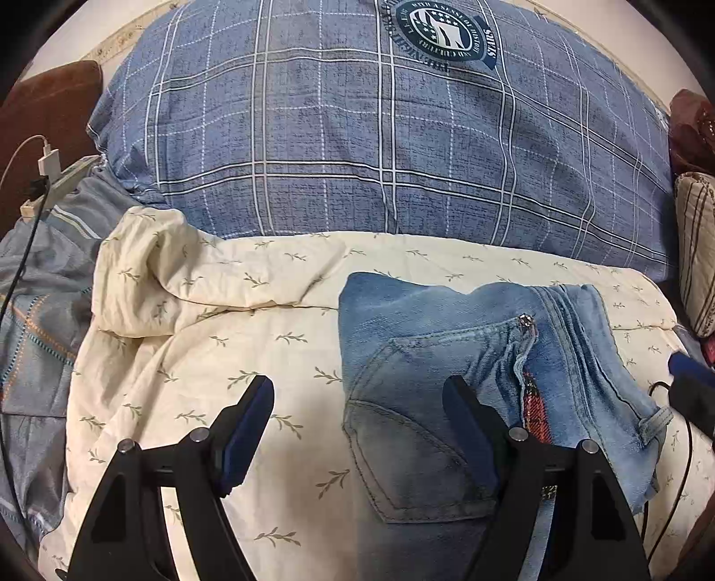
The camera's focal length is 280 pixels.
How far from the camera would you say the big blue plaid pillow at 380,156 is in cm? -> 27.3
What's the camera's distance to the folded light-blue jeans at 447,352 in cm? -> 14.6
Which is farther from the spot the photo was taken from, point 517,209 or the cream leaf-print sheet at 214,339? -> point 517,209
